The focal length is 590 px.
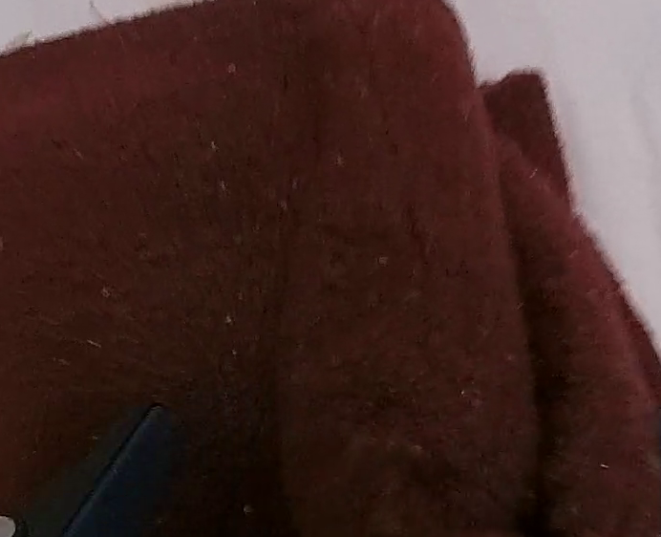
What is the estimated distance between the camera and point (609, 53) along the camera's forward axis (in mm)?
248

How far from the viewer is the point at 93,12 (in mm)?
231

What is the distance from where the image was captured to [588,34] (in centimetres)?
25.0

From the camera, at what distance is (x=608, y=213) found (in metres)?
0.22

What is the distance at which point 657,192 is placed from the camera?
0.23m

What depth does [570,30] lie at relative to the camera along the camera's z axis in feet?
0.82

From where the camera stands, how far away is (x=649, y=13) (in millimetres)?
260

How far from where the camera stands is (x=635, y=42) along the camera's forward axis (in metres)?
0.25

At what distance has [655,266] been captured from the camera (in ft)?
0.72
